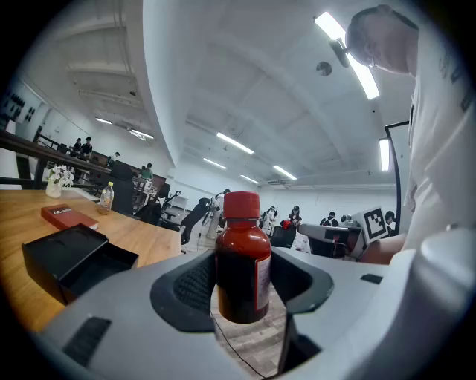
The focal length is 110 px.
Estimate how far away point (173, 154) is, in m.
3.859
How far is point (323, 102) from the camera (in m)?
1.745
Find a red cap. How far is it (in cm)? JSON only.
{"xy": [242, 205], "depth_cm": 9.5}
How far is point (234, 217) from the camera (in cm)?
9.4
